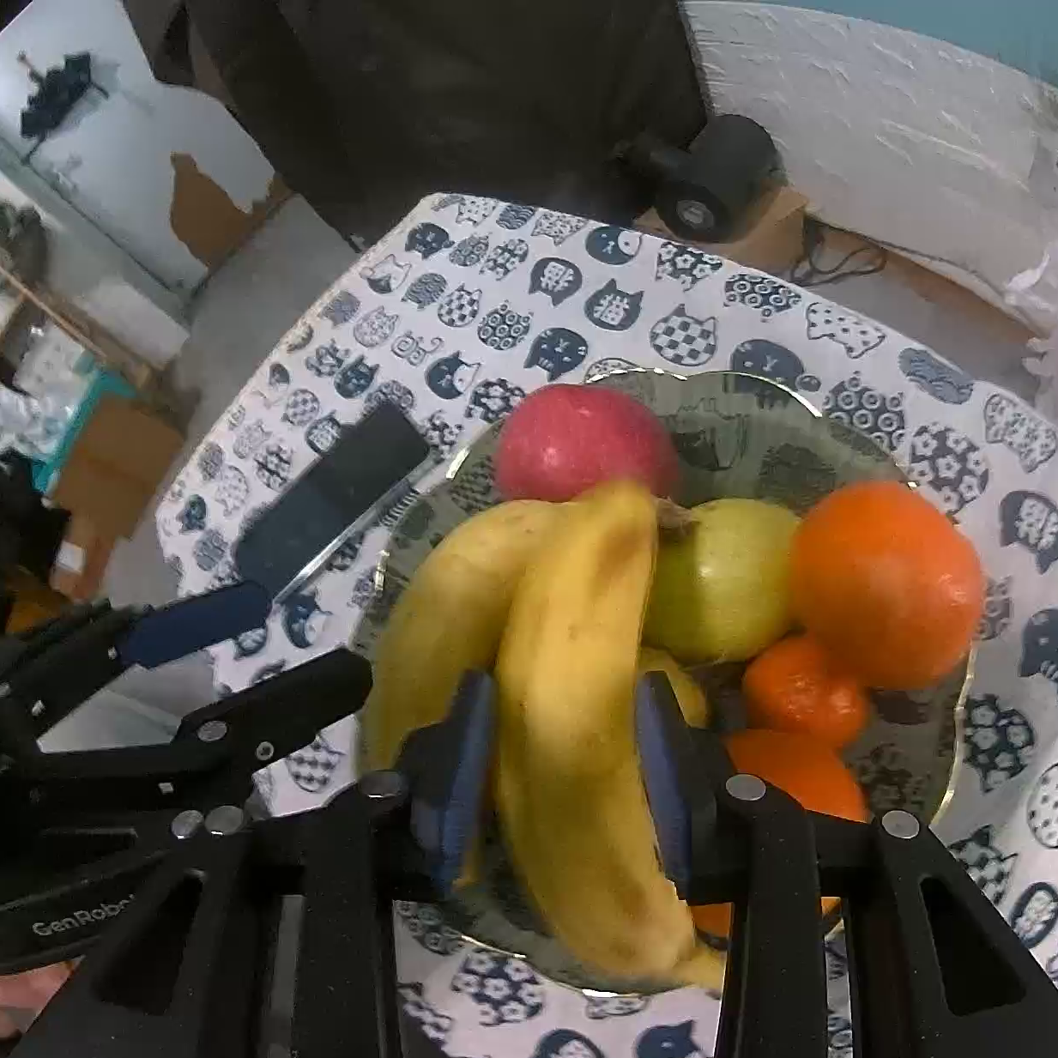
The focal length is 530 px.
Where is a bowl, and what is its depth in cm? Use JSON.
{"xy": [746, 435], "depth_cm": 23.7}
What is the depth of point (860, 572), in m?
0.12
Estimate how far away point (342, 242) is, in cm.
128.4
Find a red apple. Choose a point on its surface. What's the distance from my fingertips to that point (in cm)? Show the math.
Where the fingertips would meet: at (564, 701), depth ≈ 12.9 cm
Red apple: at (570, 439), depth ≈ 18.8 cm
Ahead = object depth - fingertip depth = 18.8 - 12.9 = 5.9 cm
Right of the fingertips ≈ 0.3 cm
Down from the fingertips ≈ -7.8 cm
Straight-line distance = √(ahead² + right² + down²) = √(5.9² + 0.3² + (-7.8)²) = 9.8 cm
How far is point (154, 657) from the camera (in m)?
0.13
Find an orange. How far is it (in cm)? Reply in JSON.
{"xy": [884, 575], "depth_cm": 11.9}
